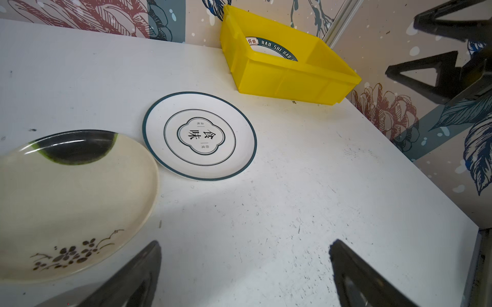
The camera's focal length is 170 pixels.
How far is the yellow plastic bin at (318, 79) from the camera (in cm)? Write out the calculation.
Real size ≈ 39.2 cm
Edges: (221, 44), (351, 90)
Apparent size = √((351 - 221)² + (90 - 44)²) = 138 px
Distance = focal length · real size / apparent size = 170 · 39.2 / 138 = 48.3 cm
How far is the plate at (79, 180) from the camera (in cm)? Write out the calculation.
Real size ≈ 14.9 cm
Edges: (79, 130), (79, 270)
Apparent size = 270 - 130 = 140 px
Distance = focal length · real size / apparent size = 170 · 14.9 / 140 = 18.1 cm
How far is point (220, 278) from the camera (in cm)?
18.9
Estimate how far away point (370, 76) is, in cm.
61.9
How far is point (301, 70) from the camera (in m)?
0.397
